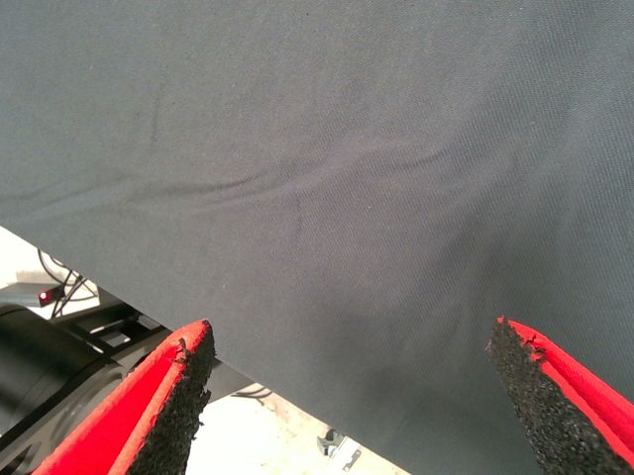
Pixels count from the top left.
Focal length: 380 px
Give me the direct distance from pixel (125, 137) to pixel (46, 127).
A. 6 mm
B. 12 mm
C. 23 mm
D. 44 mm
D.

Estimate depth: pixel (46, 127).
A. 183 mm
B. 44 mm
C. 375 mm
D. 89 mm
A.

How far off is pixel (179, 159) from whoever took this picture?
A. 84 mm
B. 352 mm
C. 172 mm
C.

From pixel (316, 141), how far is pixel (88, 237)?
A. 129 mm
B. 256 mm
A.

How much distance separates the camera from pixel (316, 141)?
A. 295 mm
B. 84 mm
C. 157 mm
C.

the camera and pixel (125, 137) more than 300 mm apart?
A. Yes
B. No
B.

